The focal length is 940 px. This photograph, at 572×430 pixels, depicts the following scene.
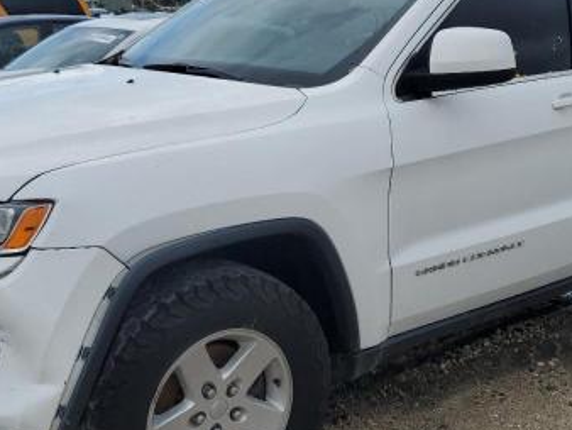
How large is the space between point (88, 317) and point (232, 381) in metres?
0.52

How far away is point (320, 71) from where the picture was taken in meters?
3.09

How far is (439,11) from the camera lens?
10.7 feet

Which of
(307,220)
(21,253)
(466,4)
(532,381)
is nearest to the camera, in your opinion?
(21,253)

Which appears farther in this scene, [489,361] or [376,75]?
[489,361]

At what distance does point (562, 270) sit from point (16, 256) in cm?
229

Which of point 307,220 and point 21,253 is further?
point 307,220

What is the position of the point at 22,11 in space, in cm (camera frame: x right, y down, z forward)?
(-336, -260, 1192)

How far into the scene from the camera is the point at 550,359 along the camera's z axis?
4.32 metres

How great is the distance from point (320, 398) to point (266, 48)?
4.16 ft

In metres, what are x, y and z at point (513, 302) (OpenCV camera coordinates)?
(0.87, 0.33, 3.60)

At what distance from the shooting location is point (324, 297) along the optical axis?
301 centimetres

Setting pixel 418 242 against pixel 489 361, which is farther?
pixel 489 361

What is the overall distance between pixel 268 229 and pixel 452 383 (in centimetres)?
170

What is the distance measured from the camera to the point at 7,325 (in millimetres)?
2313

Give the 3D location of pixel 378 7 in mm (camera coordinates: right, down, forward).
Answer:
(326, -733, 3309)

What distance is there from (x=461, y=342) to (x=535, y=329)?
471mm

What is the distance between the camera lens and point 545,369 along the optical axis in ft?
13.8

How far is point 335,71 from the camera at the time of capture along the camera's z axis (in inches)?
120

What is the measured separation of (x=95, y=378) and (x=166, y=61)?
4.99 feet

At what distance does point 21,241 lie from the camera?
2327 mm

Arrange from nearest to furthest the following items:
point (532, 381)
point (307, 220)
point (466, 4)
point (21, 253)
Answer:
1. point (21, 253)
2. point (307, 220)
3. point (466, 4)
4. point (532, 381)

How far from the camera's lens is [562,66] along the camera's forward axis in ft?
12.1
